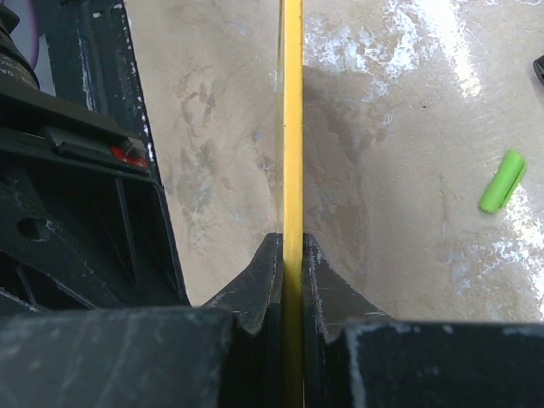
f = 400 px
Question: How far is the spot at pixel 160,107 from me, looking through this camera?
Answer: 0.39 m, roughly.

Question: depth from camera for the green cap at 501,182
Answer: 0.25 m from the camera.

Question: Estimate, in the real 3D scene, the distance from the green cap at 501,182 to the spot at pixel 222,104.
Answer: 0.23 m

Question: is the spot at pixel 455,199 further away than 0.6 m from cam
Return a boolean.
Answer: false

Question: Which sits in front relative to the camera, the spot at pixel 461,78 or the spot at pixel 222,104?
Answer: The spot at pixel 461,78 is in front.

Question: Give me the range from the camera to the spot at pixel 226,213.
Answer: Estimated at 0.35 m.

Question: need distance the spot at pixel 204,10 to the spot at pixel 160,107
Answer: Around 0.10 m.

